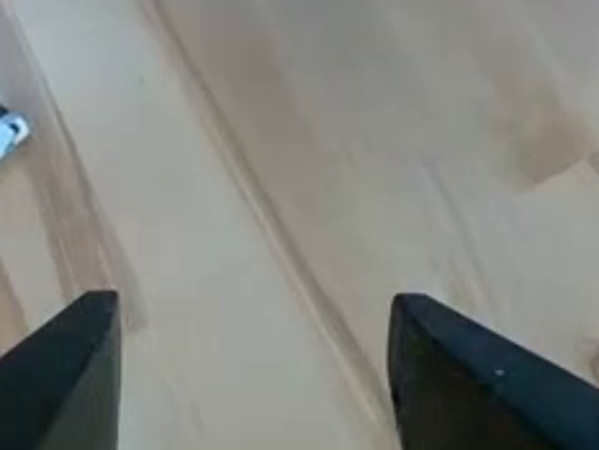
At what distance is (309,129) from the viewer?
0.319m

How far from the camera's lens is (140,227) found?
0.310 m

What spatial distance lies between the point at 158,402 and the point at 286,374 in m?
0.046

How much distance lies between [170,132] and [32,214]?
0.203 feet

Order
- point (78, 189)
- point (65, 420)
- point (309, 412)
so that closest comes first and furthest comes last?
point (65, 420)
point (309, 412)
point (78, 189)

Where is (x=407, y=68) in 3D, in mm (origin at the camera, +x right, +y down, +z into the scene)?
(40, -60, 325)

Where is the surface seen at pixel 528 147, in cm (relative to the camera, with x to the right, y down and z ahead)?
(8.1, -2.8, 31.6)

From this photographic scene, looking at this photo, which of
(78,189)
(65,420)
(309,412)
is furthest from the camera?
(78,189)

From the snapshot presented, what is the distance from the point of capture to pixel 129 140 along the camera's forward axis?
1.049 ft

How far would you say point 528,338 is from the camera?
29.8 centimetres

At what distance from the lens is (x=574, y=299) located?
0.987 ft

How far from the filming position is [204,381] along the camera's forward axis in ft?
0.969

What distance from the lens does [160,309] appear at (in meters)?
0.302

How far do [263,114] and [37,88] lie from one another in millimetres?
92

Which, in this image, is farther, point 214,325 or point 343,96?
point 343,96

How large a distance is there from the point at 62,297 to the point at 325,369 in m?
0.099

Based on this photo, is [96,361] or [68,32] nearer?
[96,361]

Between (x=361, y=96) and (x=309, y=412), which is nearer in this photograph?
(x=309, y=412)

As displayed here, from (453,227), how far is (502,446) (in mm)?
232

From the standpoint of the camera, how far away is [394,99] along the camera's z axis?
0.321 m

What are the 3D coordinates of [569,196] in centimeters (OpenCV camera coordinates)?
(9.4, -1.0, 31.1)

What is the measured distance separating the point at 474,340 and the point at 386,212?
219 mm

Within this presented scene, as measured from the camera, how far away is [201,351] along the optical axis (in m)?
0.298
